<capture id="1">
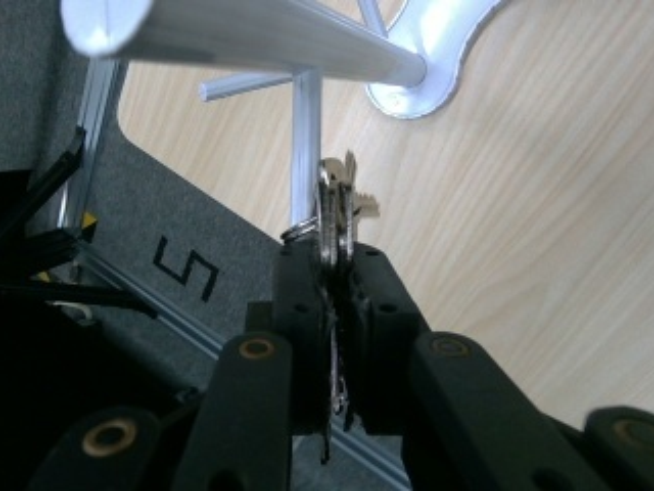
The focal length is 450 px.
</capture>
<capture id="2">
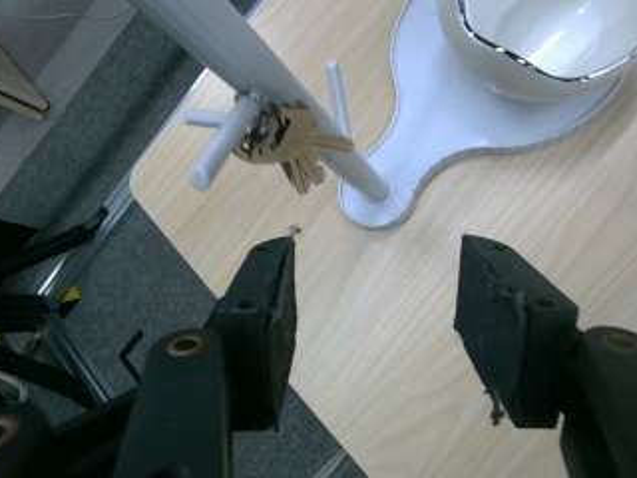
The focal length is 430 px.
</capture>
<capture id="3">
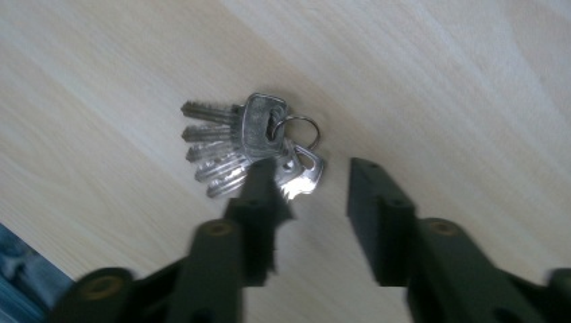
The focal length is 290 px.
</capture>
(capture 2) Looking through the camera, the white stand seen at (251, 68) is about 0.15 metres away.
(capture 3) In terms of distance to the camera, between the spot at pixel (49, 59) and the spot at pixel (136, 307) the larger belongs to the spot at pixel (49, 59).
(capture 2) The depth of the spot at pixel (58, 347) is 1.27 metres.
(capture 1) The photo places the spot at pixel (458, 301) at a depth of 0.33 metres.
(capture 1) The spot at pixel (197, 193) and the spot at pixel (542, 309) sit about 0.96 metres from each other.
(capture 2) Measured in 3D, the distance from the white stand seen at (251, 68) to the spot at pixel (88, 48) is 1.57 metres.
